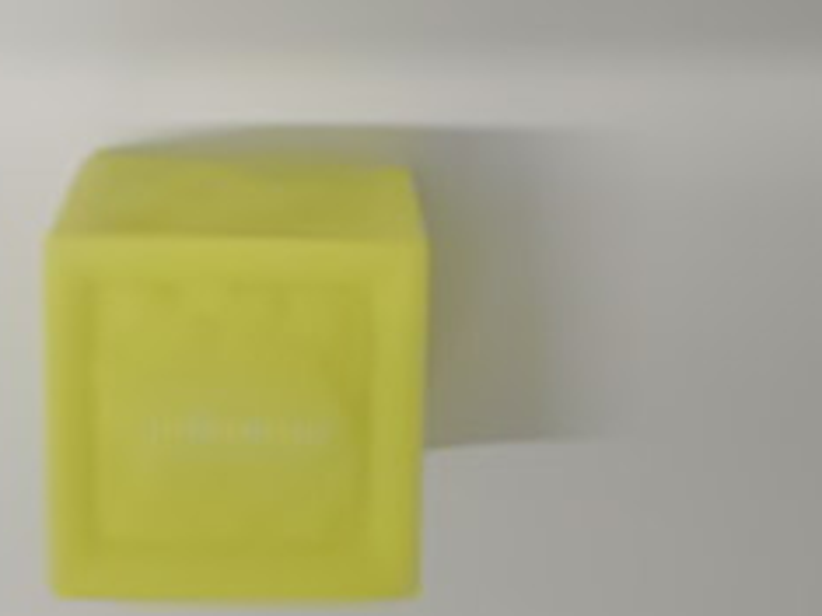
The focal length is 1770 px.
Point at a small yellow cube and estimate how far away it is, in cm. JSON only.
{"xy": [239, 306], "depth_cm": 24.6}
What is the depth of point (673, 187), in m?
0.290
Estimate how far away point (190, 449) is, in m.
0.252
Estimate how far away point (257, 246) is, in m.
0.246
